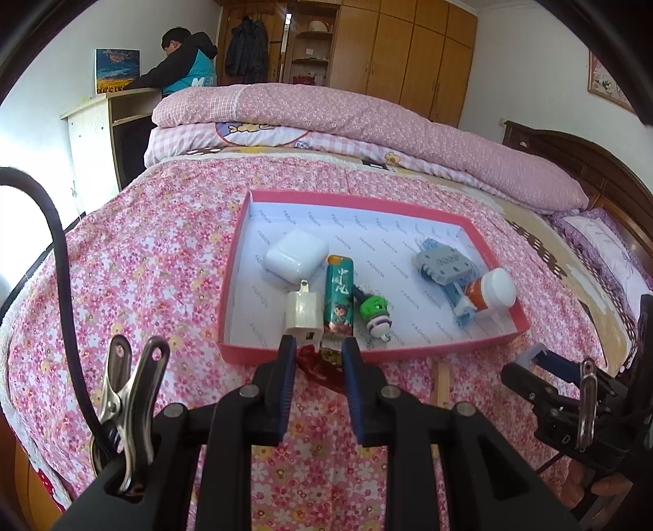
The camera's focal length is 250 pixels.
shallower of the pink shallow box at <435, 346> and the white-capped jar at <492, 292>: pink shallow box
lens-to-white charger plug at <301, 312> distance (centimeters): 17
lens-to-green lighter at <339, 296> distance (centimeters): 20
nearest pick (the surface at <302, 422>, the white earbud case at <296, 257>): surface at <302, 422>
